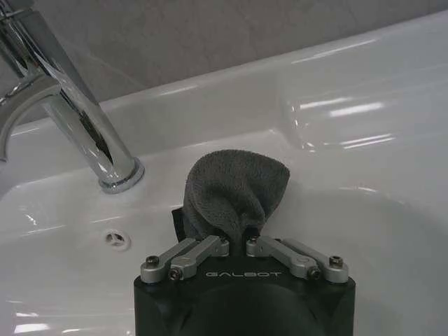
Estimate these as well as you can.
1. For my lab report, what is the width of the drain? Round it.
3 cm.
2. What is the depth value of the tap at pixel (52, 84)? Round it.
22 cm.
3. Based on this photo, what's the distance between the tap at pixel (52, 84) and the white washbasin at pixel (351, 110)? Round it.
26 cm.
